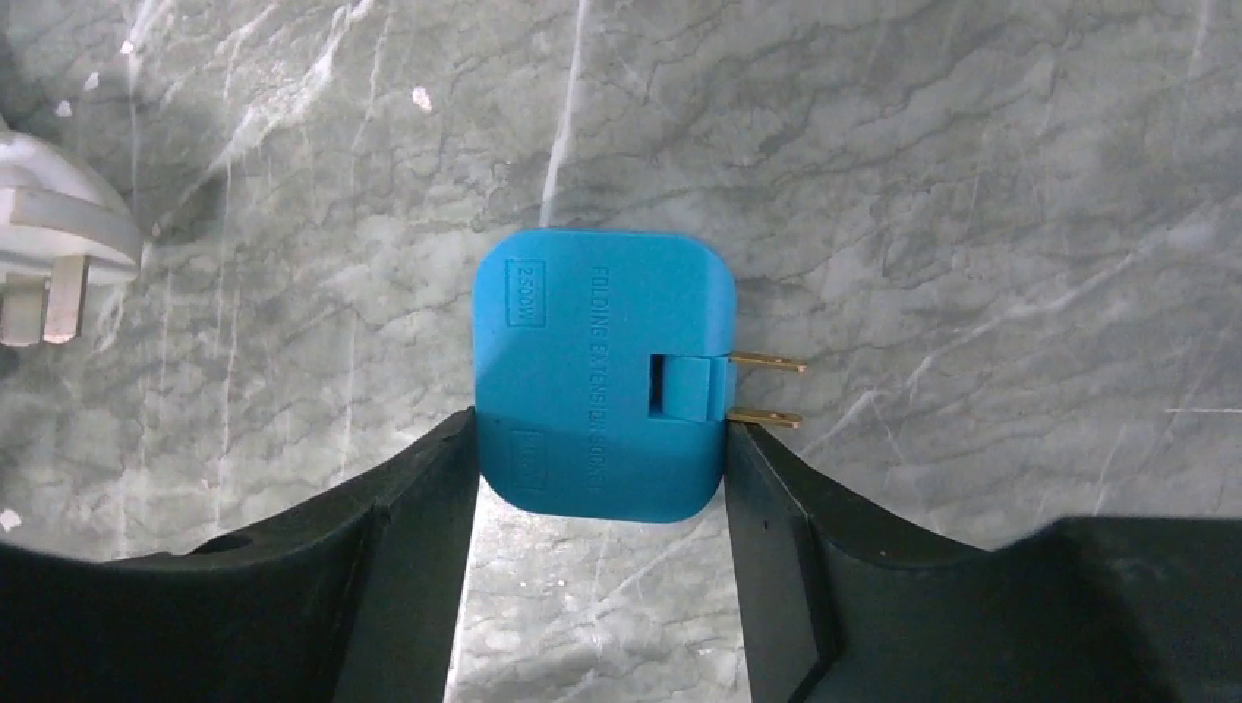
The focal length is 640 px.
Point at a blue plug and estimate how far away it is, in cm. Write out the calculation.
Pixel: (586, 337)
Edges: (630, 520), (645, 234)
Apparent size = sqrt((645 - 630)^2 + (520 - 234)^2) = 286 px
Real size ≈ 6.1 cm
Depth = focal length * real size / apparent size = 640 * 6.1 / 286 = 13.7 cm
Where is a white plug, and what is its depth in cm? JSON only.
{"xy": [53, 264], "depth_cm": 13.0}
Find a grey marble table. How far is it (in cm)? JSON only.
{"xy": [954, 177], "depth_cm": 13.6}
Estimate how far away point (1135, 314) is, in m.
0.137
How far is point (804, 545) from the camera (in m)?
0.080
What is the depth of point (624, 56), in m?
0.139
